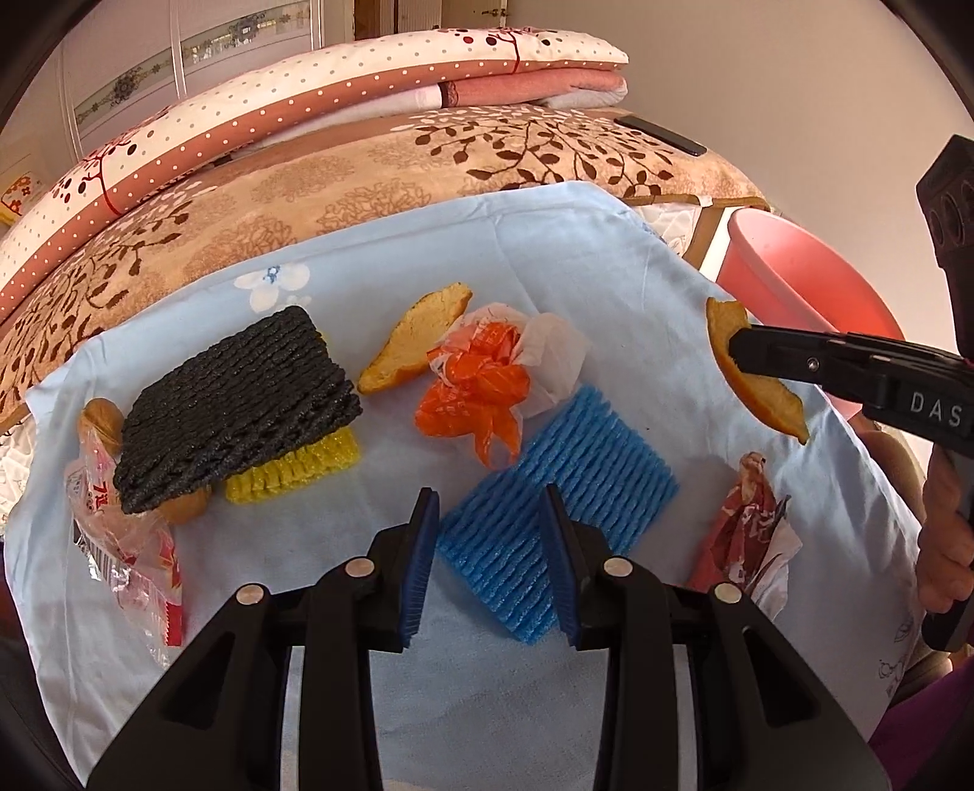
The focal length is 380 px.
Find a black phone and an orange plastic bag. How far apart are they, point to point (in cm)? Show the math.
Black phone: pixel (630, 121), depth ≈ 45.9 cm
Orange plastic bag: pixel (478, 386), depth ≈ 12.3 cm
Difference across the image ≈ 51.6 cm
Depth difference = 45.9 - 12.3 = 33.6 cm
Distance = sqrt(difference across the image^2 + depth difference^2) = sqrt(51.6^2 + 33.6^2) = 61.6 cm
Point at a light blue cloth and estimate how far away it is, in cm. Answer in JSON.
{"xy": [475, 709], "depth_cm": 9.0}
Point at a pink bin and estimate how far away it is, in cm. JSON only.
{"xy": [776, 284], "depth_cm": 19.0}
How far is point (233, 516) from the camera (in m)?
0.12
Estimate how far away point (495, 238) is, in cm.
23.0
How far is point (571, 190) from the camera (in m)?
0.27
